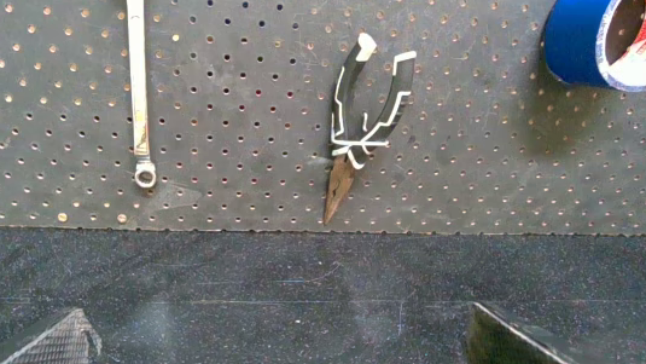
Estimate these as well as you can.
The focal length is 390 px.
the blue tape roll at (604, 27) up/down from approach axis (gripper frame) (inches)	2 up
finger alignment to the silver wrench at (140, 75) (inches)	4 left, 1 up
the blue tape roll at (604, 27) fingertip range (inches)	13
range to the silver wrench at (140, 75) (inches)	12
